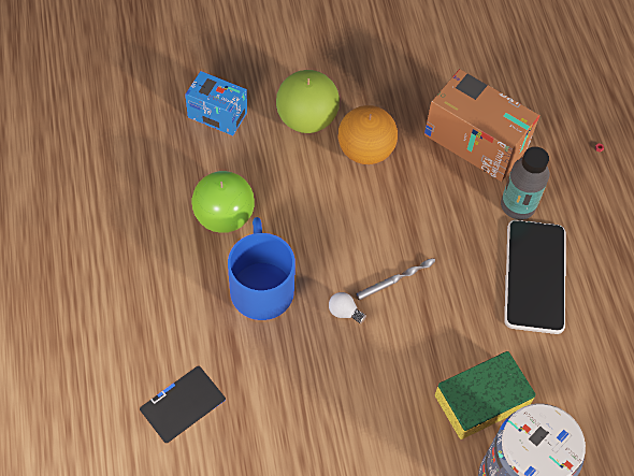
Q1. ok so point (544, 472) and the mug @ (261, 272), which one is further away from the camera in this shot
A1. mug @ (261, 272)

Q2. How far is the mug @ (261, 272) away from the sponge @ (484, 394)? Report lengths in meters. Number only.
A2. 0.3

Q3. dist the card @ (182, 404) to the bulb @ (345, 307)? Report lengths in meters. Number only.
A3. 0.2

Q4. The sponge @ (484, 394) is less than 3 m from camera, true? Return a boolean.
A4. True

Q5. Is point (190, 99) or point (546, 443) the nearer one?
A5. point (546, 443)

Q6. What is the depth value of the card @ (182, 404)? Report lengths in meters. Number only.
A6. 1.2

